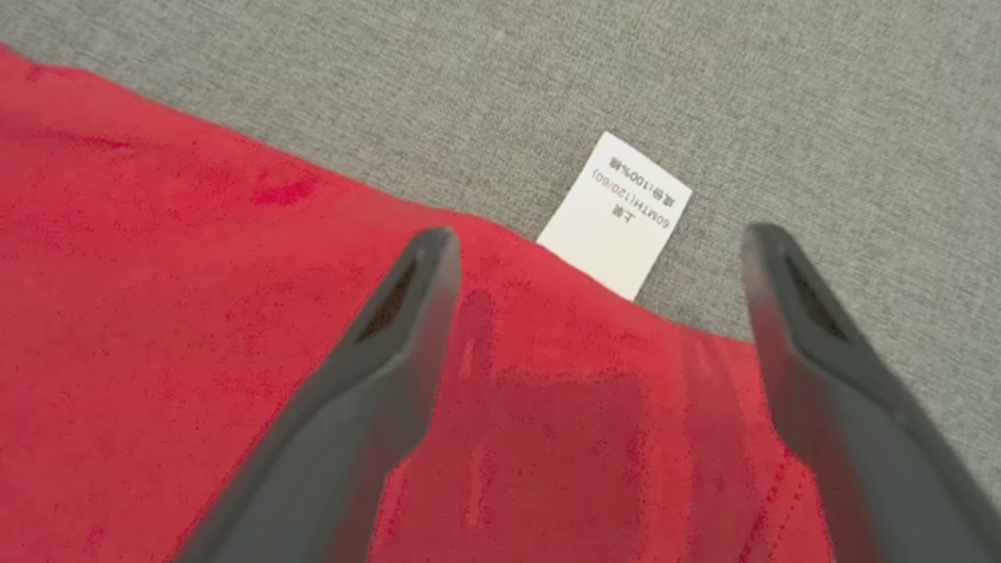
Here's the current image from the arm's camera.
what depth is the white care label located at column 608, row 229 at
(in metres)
0.162 metres
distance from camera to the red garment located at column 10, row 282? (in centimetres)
15.2 centimetres
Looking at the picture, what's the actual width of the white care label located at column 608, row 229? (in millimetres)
26 millimetres
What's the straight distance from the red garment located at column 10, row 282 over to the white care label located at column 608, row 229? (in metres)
0.131 metres
